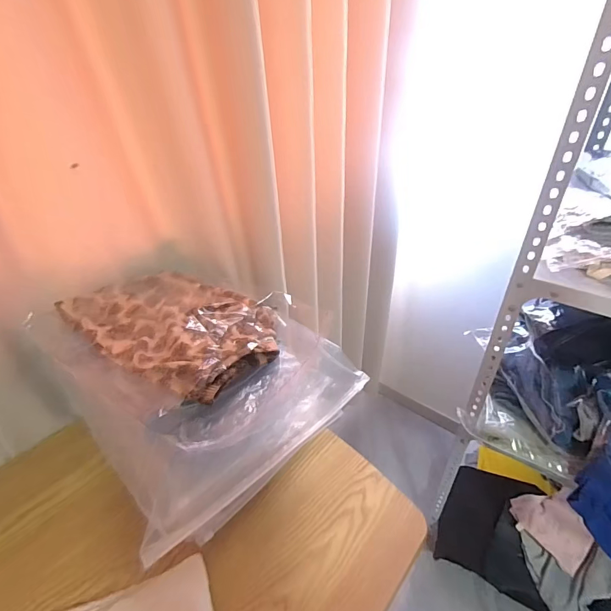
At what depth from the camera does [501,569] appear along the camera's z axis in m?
1.000

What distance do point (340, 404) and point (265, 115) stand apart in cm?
48.2

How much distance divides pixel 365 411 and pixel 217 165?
1418mm

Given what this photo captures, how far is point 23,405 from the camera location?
2.078 ft

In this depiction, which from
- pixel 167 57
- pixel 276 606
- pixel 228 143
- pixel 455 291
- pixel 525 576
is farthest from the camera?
pixel 455 291

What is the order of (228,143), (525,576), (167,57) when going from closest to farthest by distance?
(167,57) → (228,143) → (525,576)

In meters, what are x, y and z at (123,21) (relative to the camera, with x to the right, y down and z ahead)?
(-0.251, -0.392, 0.500)

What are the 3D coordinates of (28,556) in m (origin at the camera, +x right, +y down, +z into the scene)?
(-0.383, 0.346, 0.501)

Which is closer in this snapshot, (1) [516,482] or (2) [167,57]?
(2) [167,57]

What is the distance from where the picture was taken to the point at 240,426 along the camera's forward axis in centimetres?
39.8

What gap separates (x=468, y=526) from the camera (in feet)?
3.496

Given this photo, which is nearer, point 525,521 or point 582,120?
point 582,120

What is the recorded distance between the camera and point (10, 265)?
52.7 centimetres

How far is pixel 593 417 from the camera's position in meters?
0.675

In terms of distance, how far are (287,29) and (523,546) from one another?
133.0 centimetres

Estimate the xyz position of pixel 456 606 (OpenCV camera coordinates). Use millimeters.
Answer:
(425, 847, 1021)

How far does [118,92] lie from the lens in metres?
0.547

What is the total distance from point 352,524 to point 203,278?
1.707 feet

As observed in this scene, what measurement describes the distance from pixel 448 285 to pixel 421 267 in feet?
0.382

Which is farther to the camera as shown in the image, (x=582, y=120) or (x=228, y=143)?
(x=228, y=143)

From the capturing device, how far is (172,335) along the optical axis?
19.02 inches

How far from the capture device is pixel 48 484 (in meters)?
0.594

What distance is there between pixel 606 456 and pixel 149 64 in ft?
3.265
